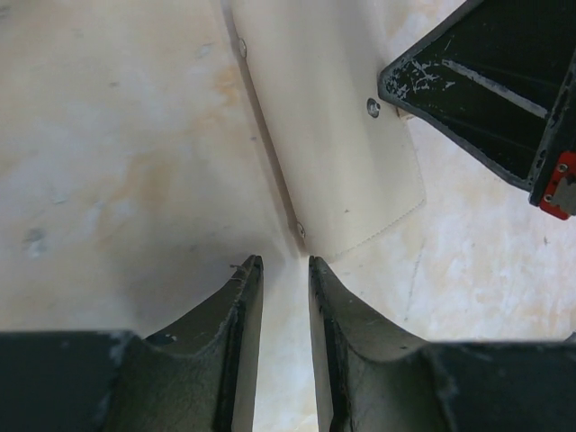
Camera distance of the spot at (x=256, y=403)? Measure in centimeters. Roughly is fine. 16 cm
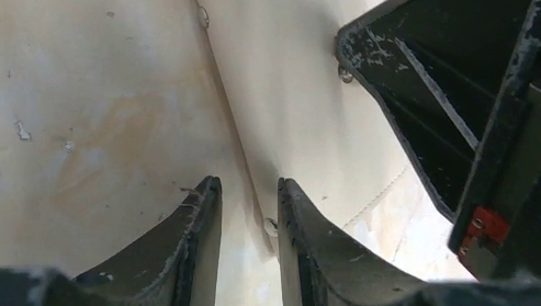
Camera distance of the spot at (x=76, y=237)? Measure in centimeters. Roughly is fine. 12 cm
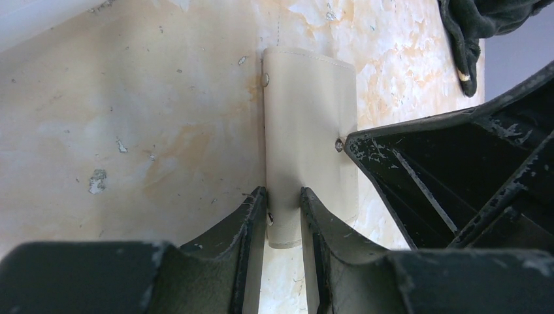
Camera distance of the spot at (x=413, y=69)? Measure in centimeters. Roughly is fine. 29 cm
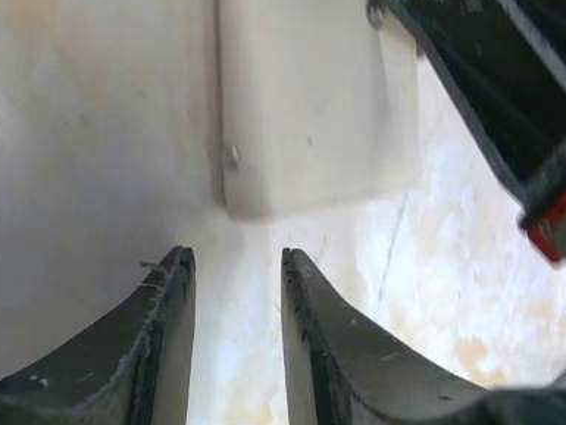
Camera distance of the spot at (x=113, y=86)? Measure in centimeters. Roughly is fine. 14 cm
